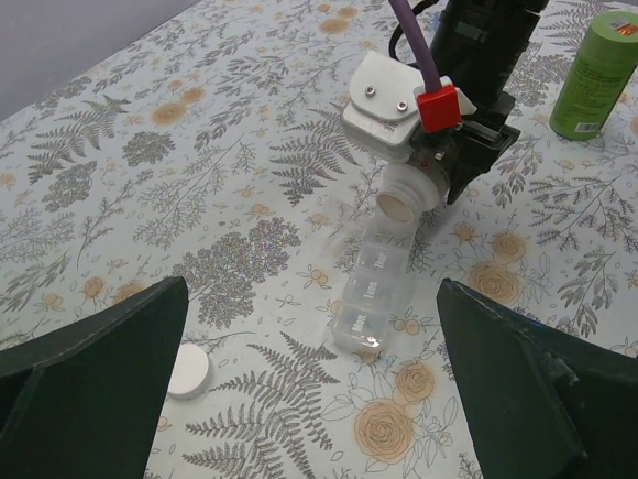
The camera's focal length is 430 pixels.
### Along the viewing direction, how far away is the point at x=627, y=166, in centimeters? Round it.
Around 41 centimeters.

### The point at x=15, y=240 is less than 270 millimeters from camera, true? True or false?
False.

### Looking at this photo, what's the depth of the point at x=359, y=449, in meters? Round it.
Around 0.29 meters.

